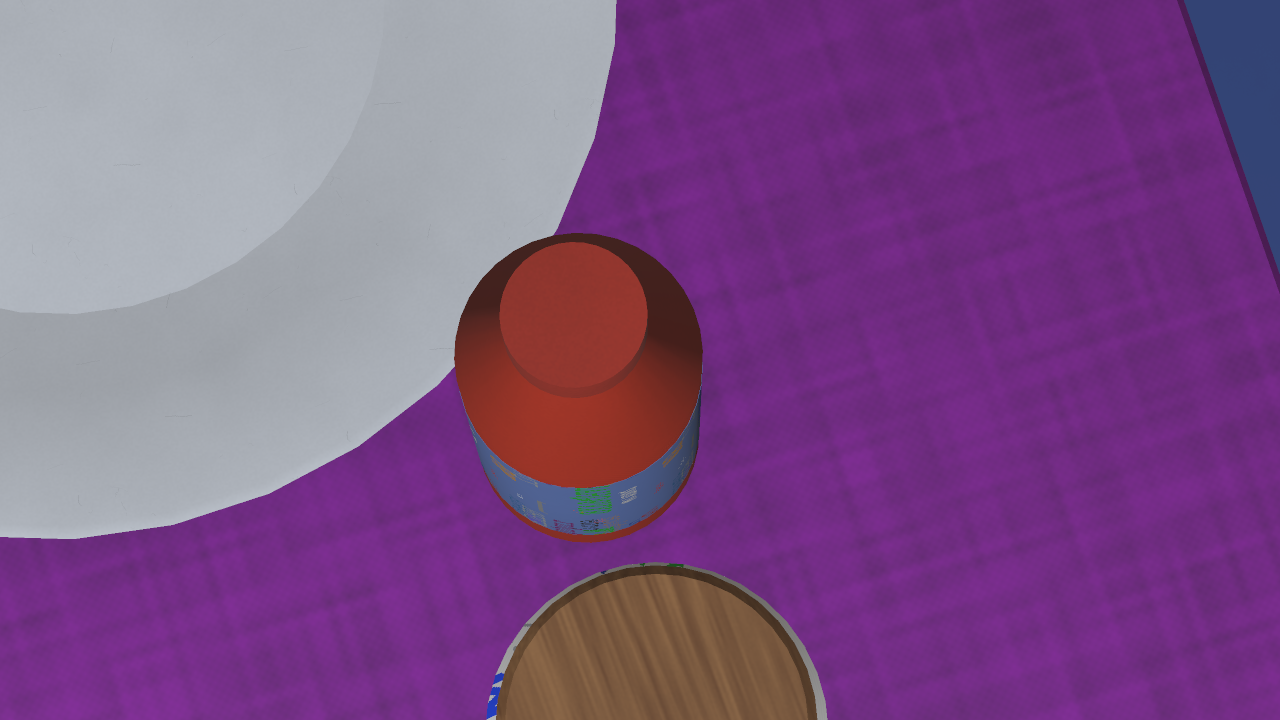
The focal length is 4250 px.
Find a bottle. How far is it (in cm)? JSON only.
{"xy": [582, 385], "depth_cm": 85.7}
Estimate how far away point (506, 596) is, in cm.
100.9
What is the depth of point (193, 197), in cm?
102.1
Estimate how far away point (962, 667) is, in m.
1.005
